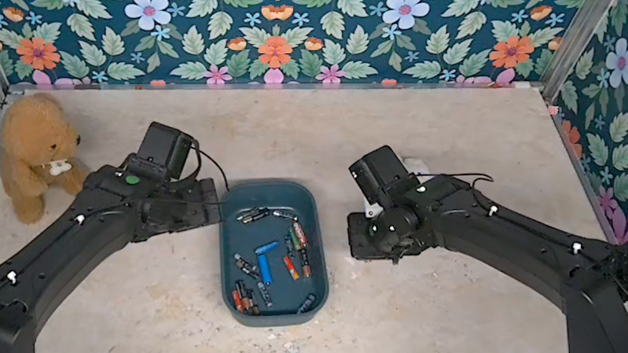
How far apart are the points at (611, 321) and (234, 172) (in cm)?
71.7
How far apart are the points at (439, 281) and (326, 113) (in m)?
0.41
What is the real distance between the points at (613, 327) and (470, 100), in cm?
81.1
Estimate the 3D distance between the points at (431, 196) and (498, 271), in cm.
11.0
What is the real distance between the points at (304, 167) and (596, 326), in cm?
66.2
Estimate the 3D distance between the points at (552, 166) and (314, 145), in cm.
46.1
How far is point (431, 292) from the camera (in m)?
0.94
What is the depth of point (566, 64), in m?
1.20
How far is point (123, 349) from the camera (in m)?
0.89
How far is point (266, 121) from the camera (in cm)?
118.1
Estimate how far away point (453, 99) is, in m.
1.23
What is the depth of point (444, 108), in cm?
120.7
